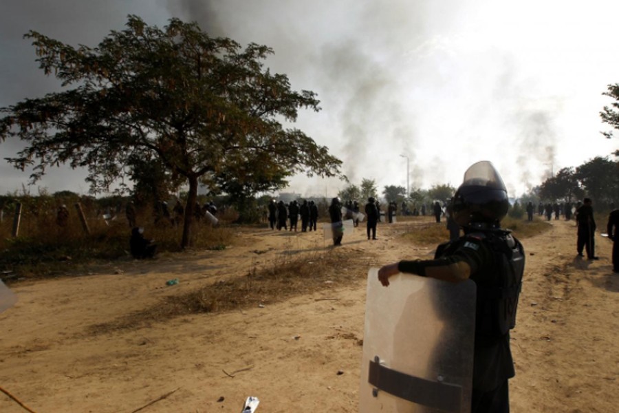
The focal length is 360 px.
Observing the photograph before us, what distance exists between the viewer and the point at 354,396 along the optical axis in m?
2.97

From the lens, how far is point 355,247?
12.4 metres

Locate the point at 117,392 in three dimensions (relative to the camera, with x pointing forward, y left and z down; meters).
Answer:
(3.04, 1.61, 1.56)

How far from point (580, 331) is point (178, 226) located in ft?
40.2

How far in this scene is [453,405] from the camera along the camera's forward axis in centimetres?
154

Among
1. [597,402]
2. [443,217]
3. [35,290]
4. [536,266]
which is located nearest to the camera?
[597,402]

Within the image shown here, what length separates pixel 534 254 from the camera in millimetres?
10953

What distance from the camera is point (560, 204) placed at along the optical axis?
141ft

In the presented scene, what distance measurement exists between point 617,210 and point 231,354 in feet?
30.6

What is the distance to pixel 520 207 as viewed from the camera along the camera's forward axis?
41.1m

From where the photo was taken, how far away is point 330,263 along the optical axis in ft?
29.4

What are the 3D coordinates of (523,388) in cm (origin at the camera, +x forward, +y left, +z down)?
(311, -185, 157)

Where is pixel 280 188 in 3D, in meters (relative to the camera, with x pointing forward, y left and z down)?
(28.59, 2.31, -1.39)

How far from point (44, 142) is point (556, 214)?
136 ft

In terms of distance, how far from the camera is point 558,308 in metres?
5.46

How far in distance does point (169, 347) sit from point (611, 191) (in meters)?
49.2

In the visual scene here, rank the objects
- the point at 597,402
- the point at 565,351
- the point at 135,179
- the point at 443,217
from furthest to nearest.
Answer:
the point at 443,217 > the point at 135,179 > the point at 565,351 > the point at 597,402

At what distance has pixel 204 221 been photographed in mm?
17078

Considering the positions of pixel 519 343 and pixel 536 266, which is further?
pixel 536 266

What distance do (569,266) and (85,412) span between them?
10193 millimetres

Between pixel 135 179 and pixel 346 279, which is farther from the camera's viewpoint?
pixel 135 179

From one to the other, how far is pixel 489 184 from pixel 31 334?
5461 mm

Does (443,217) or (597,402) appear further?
(443,217)
